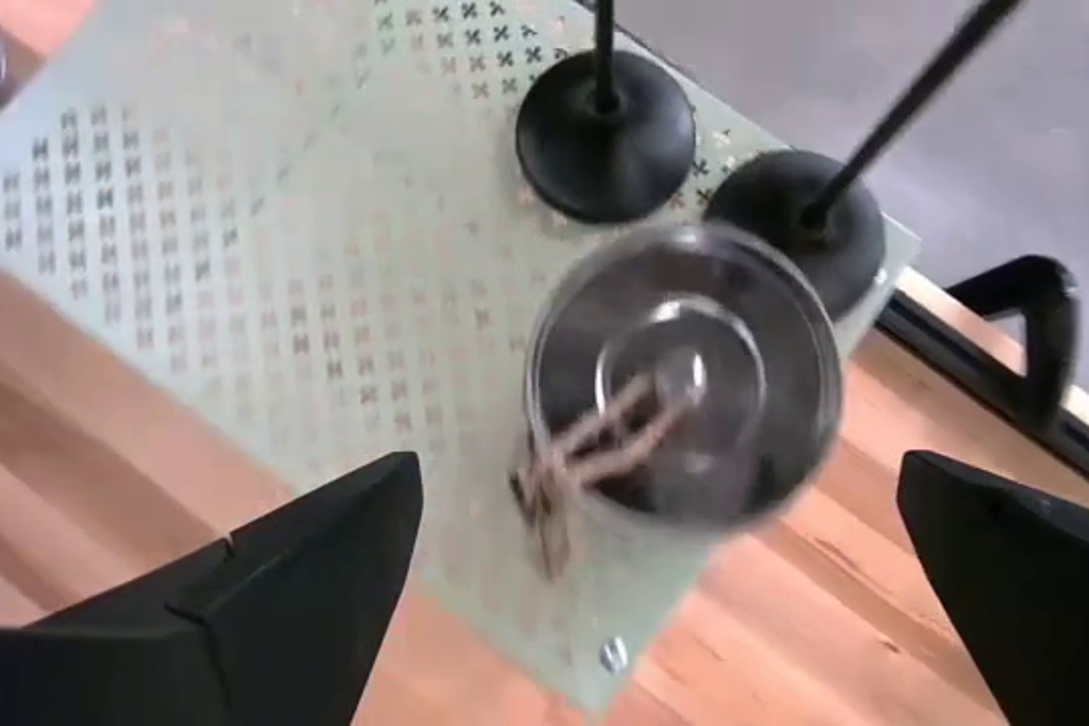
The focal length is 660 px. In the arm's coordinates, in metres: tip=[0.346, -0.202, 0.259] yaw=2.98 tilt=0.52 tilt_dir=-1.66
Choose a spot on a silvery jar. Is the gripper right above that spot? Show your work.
Silvery jar: at (684, 394)
Spot straight below the gripper: (664, 474)
Error right in the picture ≈ 0.005 m
Error up in the picture ≈ 0.018 m
Picture right, in the arm's axes = (cos(yaw), sin(yaw)) = (cos(2.98), sin(2.98)) = (-0.987, 0.161)
Picture up, in the arm's axes = (-sin(yaw), cos(yaw)) = (-0.161, -0.987)
Move = error right × picture right + error up × picture up = 0.005 × (-0.987, 0.161) + 0.018 × (-0.161, -0.987) = (-0.008, -0.017) m
Target = tip + move = (0.346, -0.202) + (-0.008, -0.017) = (0.338, -0.219) m
Length of the move = √((-0.008)² + (-0.017)²) = 0.019 m
Lined up (within 0.02 m)? 0.019 < 0.02, so yes
